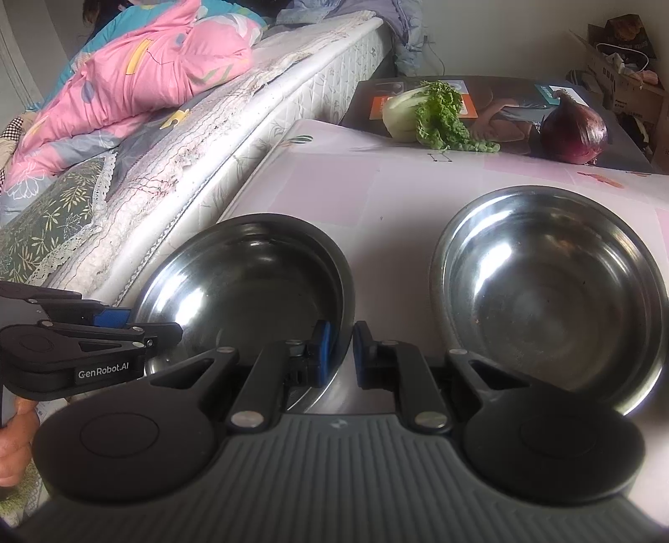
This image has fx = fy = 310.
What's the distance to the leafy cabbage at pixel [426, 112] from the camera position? About 36.7cm.
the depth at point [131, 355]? That's 14.6cm.
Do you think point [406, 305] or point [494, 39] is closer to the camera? point [406, 305]
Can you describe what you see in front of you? Two shiny metal bowls sit on a pale pink covered table, with a leafy green vegetable and a red onion behind them, a bed with rumpled bedding to the left, and black grippers in the foreground.
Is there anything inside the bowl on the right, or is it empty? It's empty
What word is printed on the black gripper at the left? GenRobot.AI
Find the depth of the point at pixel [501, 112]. Close to 44.8cm.
